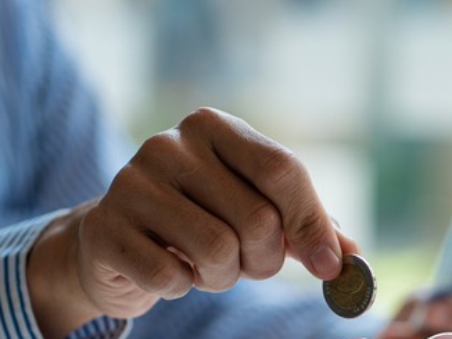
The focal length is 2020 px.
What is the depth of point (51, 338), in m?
0.97
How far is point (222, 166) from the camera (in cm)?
84.3
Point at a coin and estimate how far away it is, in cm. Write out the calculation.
Location: (351, 288)
Opposite edges: (340, 316), (362, 259)
Span in pixels = sqrt((362 - 340)**2 + (316 - 259)**2) = 61 px
Physical span ~ 2.5 cm
Distance from the camera = focal length * physical span / span in pixels = 2020 * 2.5 / 61 = 82.8 cm
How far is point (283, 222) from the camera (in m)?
0.84
